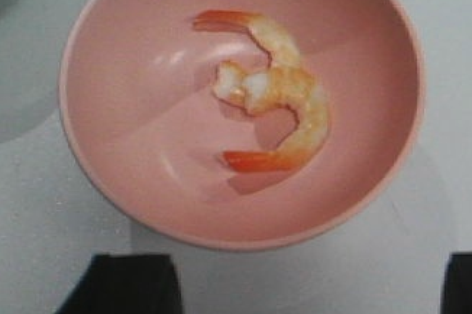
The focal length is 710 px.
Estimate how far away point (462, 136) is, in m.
0.327
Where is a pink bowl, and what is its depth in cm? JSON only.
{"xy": [146, 125], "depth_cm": 30.7}
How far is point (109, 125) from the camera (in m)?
0.287
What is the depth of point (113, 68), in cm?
29.4
